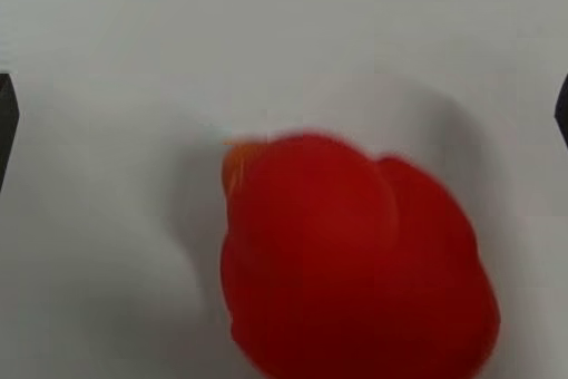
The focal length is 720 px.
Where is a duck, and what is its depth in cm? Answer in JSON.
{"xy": [359, 270], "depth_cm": 12.0}
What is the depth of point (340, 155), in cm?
13.0
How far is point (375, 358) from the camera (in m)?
0.120
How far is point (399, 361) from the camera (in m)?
0.120
